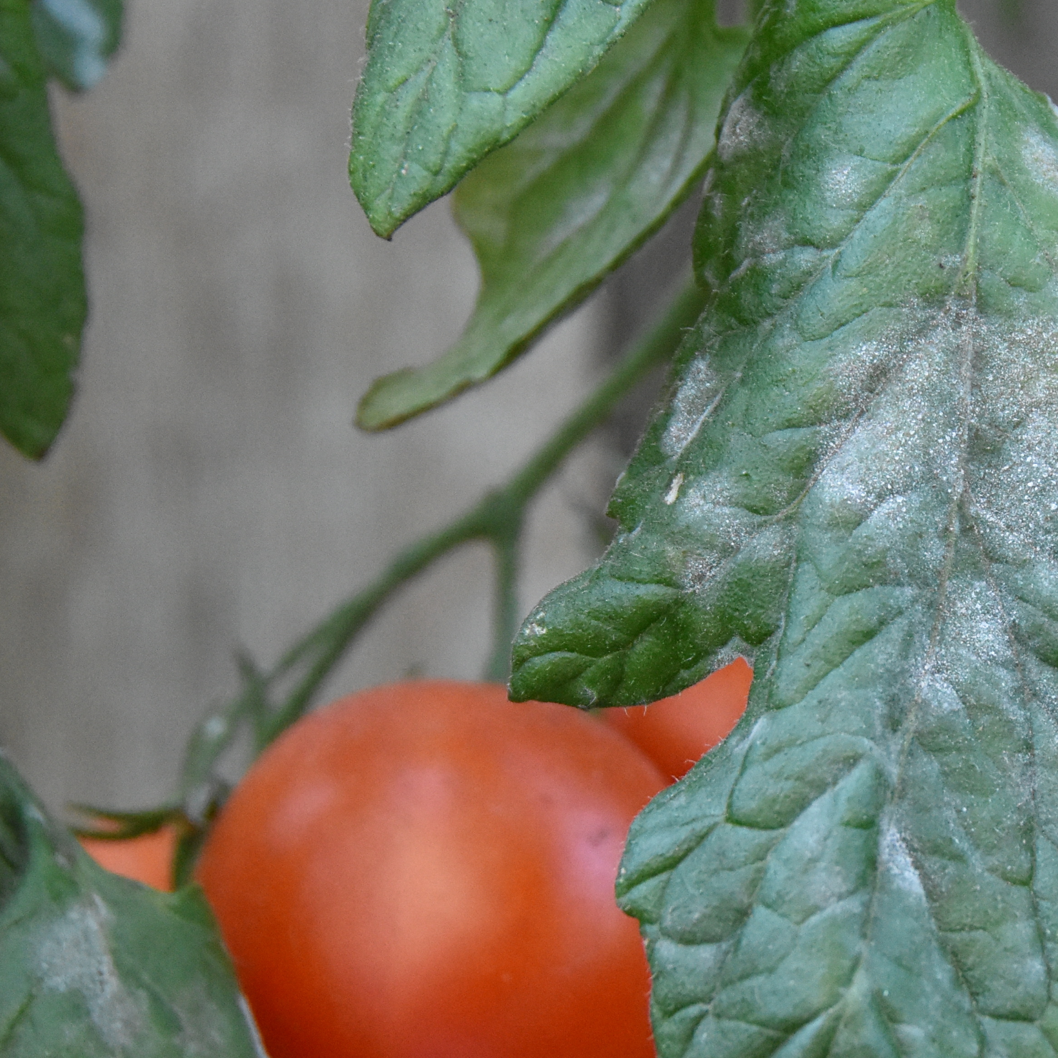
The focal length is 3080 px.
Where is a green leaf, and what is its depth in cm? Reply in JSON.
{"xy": [916, 625], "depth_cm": 15.0}
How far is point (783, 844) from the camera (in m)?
0.146
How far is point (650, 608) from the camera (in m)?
0.153
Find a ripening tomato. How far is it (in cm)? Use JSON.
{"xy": [446, 945], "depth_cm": 18.2}
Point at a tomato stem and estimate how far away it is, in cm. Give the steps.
Pixel: (410, 560)
Endpoints: (126, 816), (706, 297)
Apparent span = √((706 - 126)² + (816 - 297)²) = 778 px
Physical span ≈ 5.3 cm
Distance = focal length × physical span / apparent span = 3080 × 5.3 / 778 = 21.0 cm
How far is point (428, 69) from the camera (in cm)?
14.8
